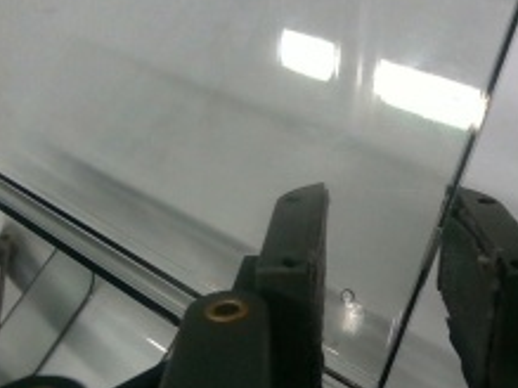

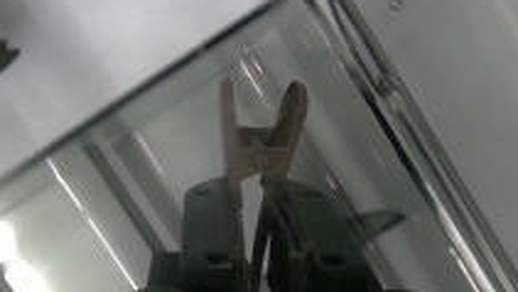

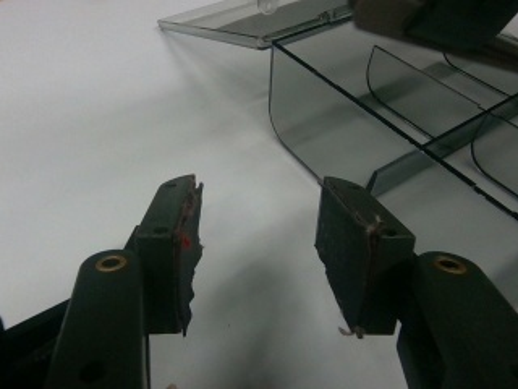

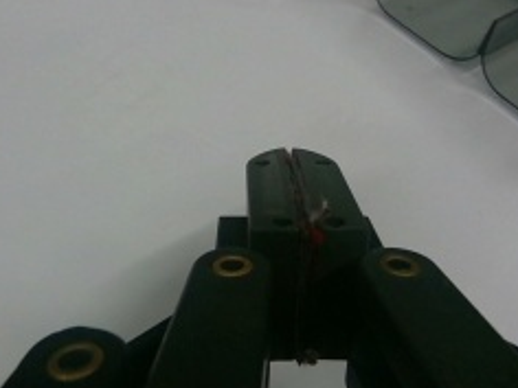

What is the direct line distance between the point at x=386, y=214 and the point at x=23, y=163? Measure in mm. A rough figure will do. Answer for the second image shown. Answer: 108 millimeters
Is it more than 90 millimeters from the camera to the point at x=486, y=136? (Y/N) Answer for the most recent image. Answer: Y
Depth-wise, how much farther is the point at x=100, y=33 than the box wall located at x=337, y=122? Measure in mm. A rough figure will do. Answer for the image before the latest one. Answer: 102 millimeters
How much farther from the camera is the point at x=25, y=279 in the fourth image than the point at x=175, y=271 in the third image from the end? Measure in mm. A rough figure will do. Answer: 56 millimeters
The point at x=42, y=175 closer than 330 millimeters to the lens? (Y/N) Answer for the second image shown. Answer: Y
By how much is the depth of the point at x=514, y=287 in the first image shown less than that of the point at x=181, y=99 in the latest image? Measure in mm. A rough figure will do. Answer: 110 millimeters
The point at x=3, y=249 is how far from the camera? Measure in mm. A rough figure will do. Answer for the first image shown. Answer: 210 millimeters
